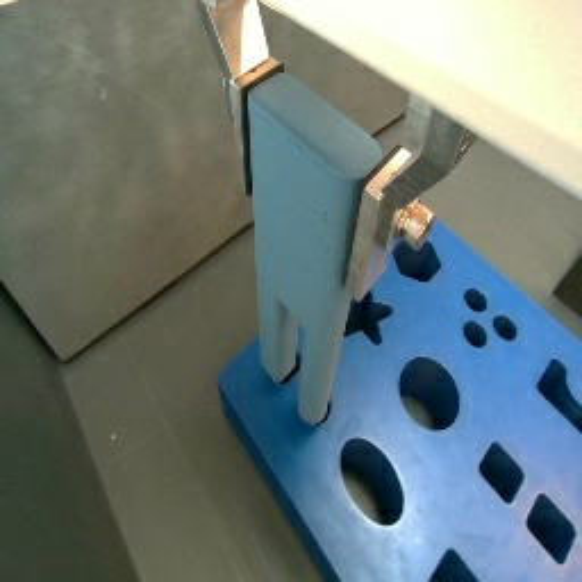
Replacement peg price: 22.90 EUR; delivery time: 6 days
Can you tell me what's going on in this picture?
A metal gripper is holding a two-pronged grey-blue piece upright over a blue board with shaped holes in it.
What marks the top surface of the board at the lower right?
Cut-out holes of various shapes
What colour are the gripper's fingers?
The gripper's fingers are metallic silver.
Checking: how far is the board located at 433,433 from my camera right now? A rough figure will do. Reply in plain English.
About 236 mm.
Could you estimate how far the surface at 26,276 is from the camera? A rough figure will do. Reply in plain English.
Approximately 282 mm.
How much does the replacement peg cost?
The replacement peg costs 22.90 EUR.
